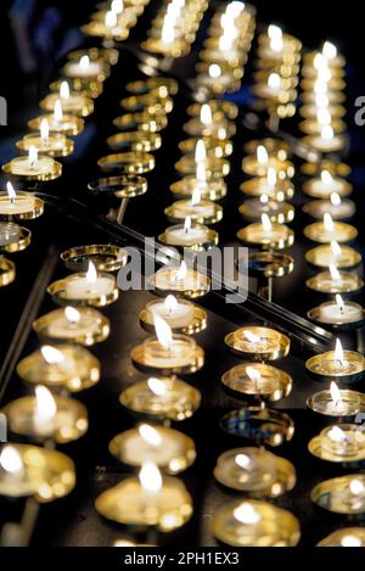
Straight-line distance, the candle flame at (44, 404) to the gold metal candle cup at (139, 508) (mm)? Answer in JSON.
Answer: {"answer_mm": 83}
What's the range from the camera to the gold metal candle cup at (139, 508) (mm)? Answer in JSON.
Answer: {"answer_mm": 861}
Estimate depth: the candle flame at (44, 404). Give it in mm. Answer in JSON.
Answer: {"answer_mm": 896}
